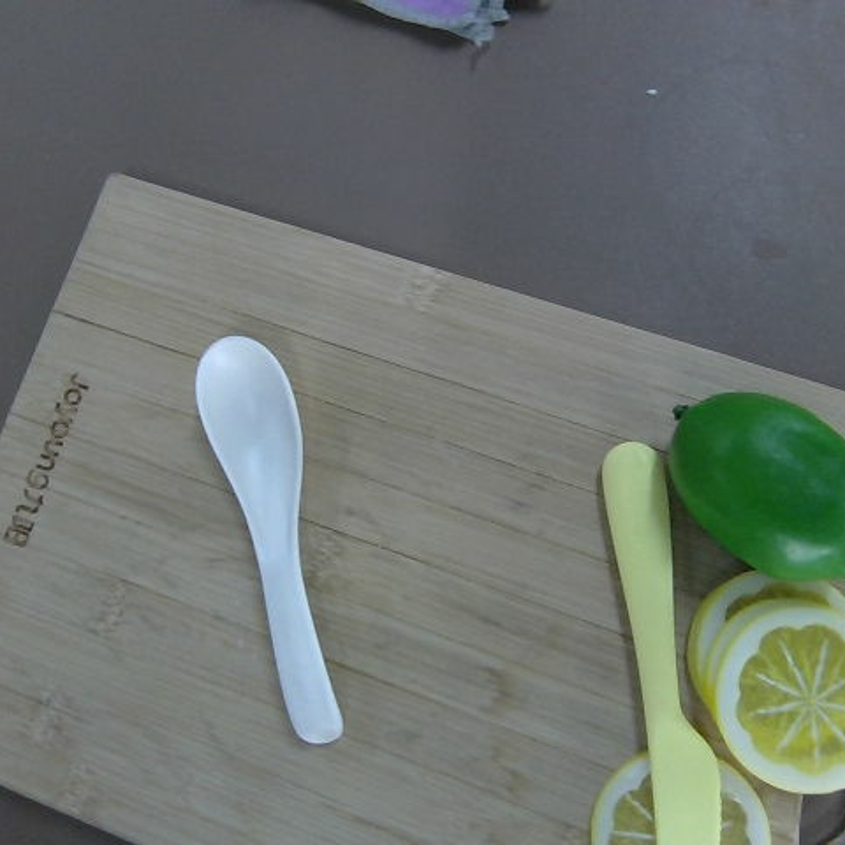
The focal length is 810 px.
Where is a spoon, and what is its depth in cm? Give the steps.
Pixel: (247, 405)
Opposite edges: (227, 339), (342, 729)
Size in pixels = sqrt((342 - 227)^2 + (729 - 339)^2) = 407 px
Real size ≈ 14.6 cm
Depth = focal length * real size / size in pixels = 810 * 14.6 / 407 = 29.1 cm
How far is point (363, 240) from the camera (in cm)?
33.8
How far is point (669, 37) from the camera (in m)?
0.342
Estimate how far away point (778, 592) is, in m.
0.278
